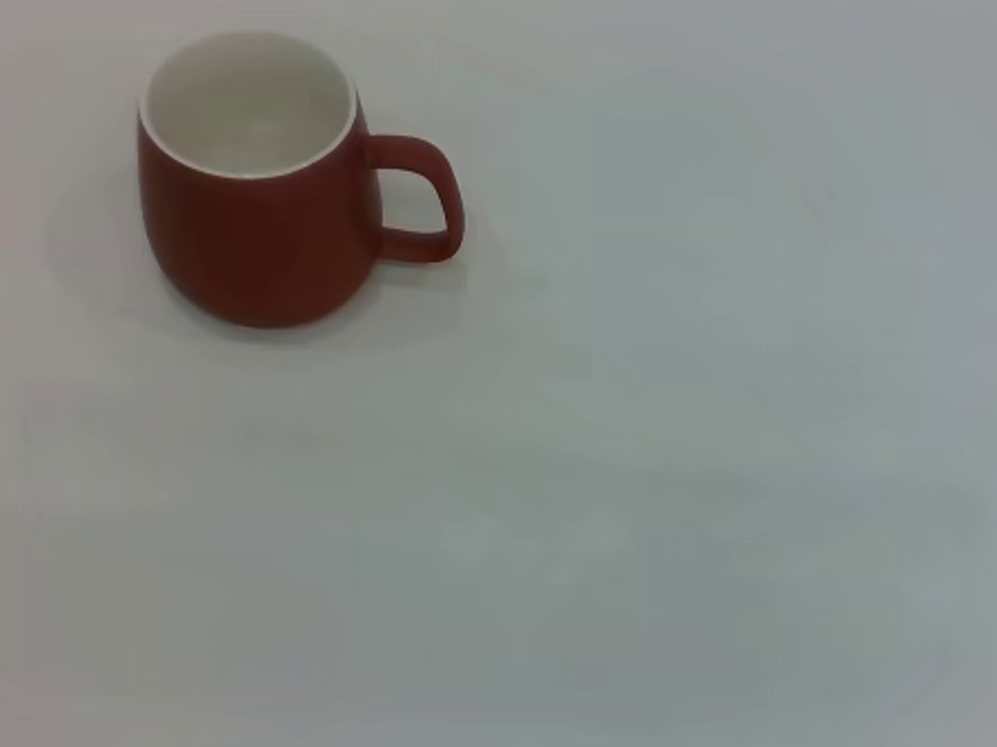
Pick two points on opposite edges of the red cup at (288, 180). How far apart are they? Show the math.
Actual size ≈ 11.4 cm
Edge pixels: (221, 35), (344, 302)
Size in the image = √((344 - 221)² + (302 - 35)²) = 294 px
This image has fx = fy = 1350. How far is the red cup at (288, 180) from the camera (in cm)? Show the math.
Depth = focal length × actual size / size in the image = 1350 × 11.4 / 294 = 52.3 cm
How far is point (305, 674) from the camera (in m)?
0.485
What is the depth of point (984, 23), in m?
0.689
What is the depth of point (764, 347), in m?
0.576
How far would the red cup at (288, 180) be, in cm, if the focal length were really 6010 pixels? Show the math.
Depth = focal length × actual size / size in the image = 6010 × 11.4 / 294 = 233.0 cm
